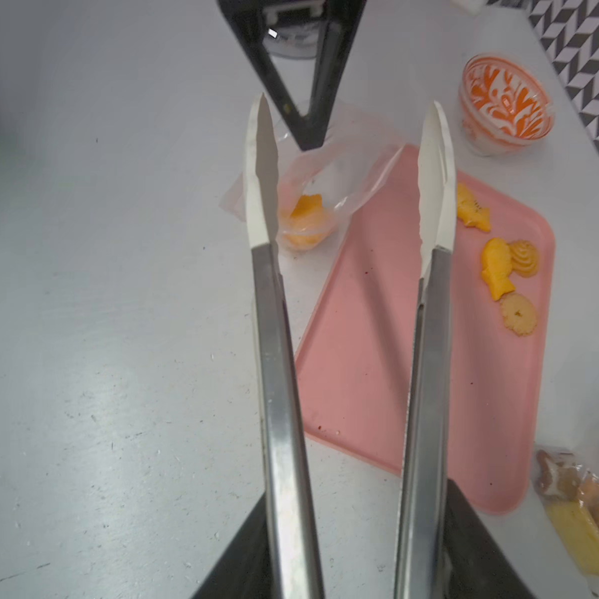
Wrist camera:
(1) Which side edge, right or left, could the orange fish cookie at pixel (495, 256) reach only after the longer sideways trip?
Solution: left
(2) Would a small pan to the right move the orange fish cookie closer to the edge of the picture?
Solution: no
